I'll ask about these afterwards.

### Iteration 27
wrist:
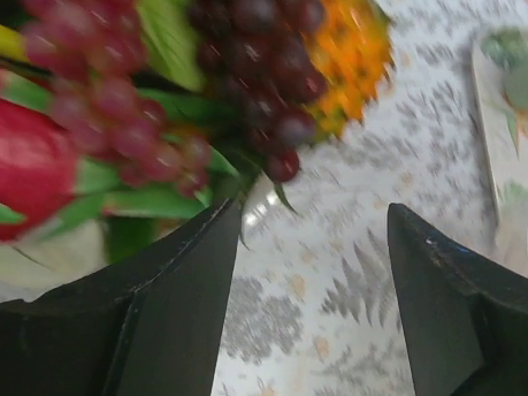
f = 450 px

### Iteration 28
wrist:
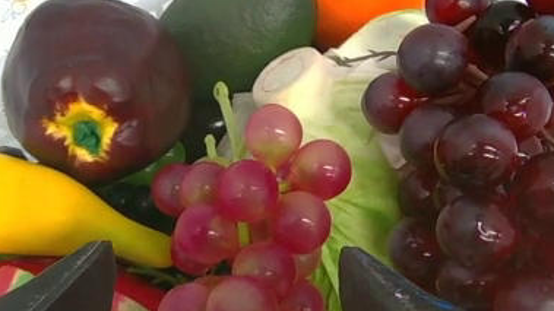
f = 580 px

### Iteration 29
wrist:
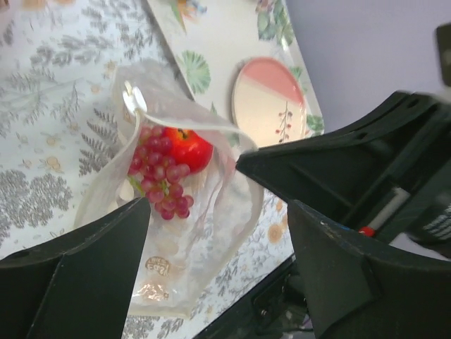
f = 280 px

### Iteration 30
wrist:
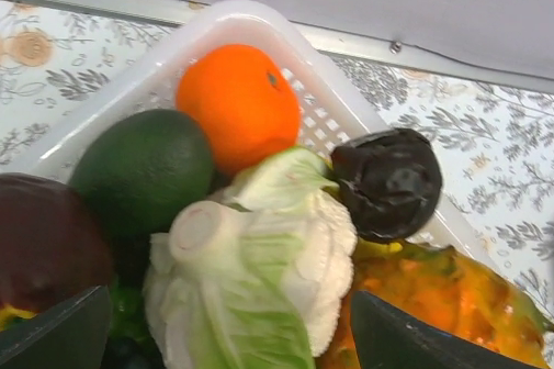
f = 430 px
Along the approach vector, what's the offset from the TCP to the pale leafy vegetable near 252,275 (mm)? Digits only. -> 24
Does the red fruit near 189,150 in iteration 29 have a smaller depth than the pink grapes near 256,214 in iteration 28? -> No.
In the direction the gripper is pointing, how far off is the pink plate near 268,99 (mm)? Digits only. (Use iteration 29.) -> 373
